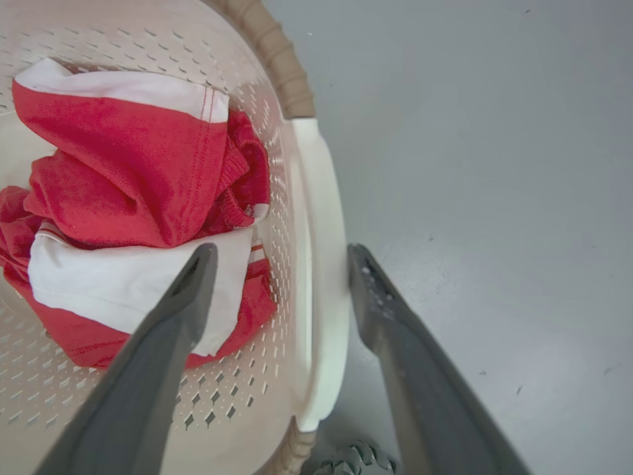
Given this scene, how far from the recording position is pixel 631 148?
0.942 ft

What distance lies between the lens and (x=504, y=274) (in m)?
0.270

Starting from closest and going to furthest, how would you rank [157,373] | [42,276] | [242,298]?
[157,373] < [42,276] < [242,298]

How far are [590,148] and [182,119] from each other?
321 millimetres

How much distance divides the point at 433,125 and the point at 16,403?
375 mm

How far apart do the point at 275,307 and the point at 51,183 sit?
172 millimetres

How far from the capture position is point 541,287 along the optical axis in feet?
0.897

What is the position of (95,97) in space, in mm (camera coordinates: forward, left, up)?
(192, 144, 92)

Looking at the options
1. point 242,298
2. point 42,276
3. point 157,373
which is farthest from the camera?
point 242,298

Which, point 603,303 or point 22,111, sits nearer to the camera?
point 22,111

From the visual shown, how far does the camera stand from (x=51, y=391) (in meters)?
0.214

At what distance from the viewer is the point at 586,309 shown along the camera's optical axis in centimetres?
27.7

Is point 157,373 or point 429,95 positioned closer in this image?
point 157,373

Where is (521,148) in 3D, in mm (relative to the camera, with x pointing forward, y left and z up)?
(276, -162, 71)

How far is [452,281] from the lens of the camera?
10.35 inches

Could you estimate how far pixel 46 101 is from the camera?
0.183 meters

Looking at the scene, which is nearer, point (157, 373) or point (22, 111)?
point (157, 373)

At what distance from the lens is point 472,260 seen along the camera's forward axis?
0.871 ft

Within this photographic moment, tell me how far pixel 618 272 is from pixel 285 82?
332 millimetres

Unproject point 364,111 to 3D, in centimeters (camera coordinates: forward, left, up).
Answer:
(25.4, -3.6, 9.8)

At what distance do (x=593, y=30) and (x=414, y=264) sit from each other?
0.782 feet

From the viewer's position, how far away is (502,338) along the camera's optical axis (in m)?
0.271

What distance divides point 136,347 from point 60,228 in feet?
0.549
